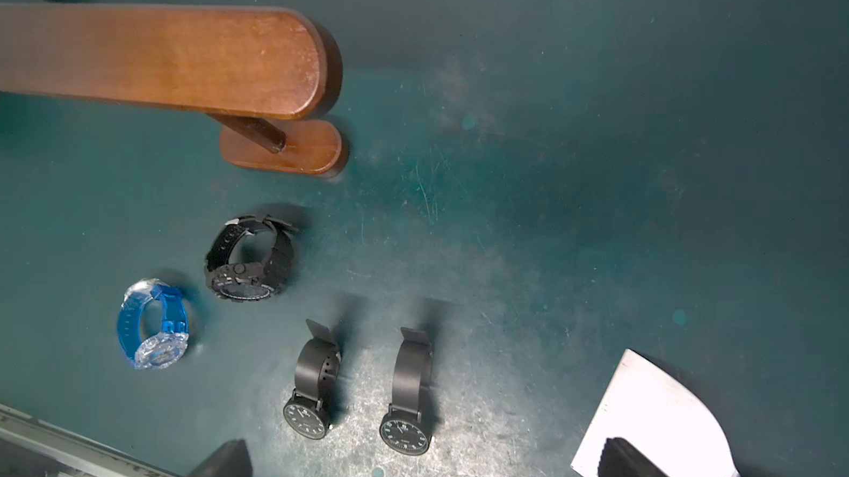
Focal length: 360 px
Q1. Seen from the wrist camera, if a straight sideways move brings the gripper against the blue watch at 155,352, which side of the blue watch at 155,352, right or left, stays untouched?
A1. Left

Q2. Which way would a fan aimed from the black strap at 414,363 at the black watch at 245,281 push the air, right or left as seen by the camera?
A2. Left

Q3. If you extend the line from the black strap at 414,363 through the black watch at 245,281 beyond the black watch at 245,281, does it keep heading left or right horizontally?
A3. Left

